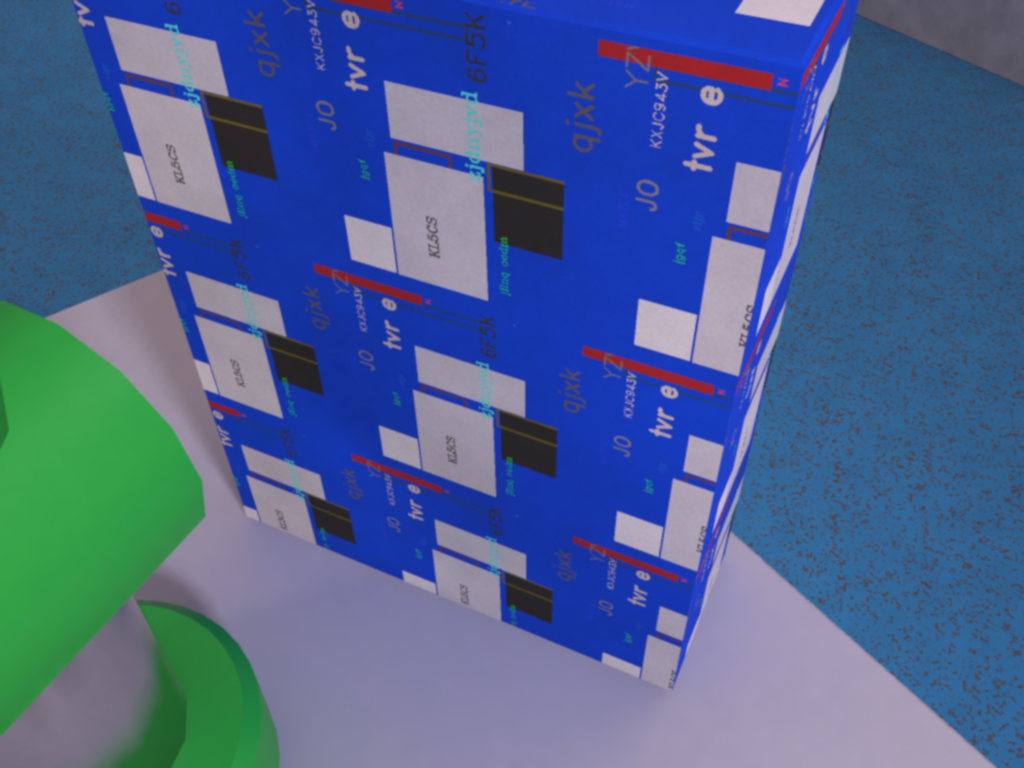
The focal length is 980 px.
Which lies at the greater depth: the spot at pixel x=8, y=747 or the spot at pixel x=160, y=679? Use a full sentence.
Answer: When the spot at pixel x=8, y=747 and the spot at pixel x=160, y=679 are compared by camera distance, the farther is the spot at pixel x=160, y=679.
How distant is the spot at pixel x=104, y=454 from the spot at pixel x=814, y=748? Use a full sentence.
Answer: Measured in 3D, the distance from the spot at pixel x=814, y=748 to the spot at pixel x=104, y=454 is 214mm.
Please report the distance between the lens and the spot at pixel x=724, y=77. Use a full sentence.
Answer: The range from the camera to the spot at pixel x=724, y=77 is 160mm.
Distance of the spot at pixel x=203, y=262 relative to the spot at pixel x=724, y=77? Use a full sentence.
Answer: The segment joining the spot at pixel x=724, y=77 and the spot at pixel x=203, y=262 has a length of 152mm.
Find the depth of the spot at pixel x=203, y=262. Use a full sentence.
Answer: From where the picture was taken, the spot at pixel x=203, y=262 is about 257mm away.
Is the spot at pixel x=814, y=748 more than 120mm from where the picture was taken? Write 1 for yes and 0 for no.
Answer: 1
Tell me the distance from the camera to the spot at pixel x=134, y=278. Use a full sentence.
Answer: From the lens, the spot at pixel x=134, y=278 is about 1460mm away.
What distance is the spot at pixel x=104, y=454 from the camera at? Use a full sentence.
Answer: As far as I can tell, the spot at pixel x=104, y=454 is 184mm from the camera.
